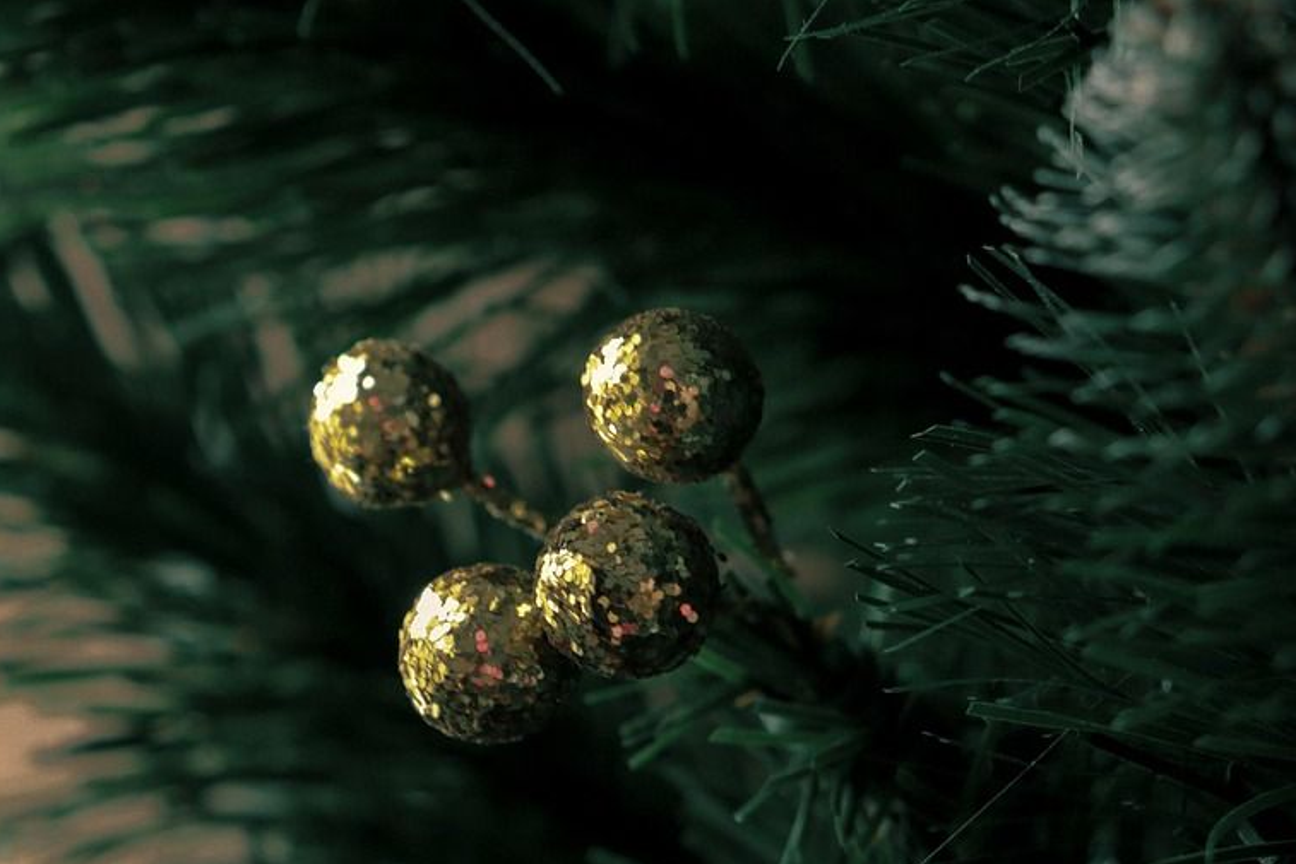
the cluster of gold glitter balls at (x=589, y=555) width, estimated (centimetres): 3.6
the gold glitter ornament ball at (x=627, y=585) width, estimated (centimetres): 1.5
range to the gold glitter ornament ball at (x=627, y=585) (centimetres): 20.3
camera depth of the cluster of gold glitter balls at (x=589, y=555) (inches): 8.0
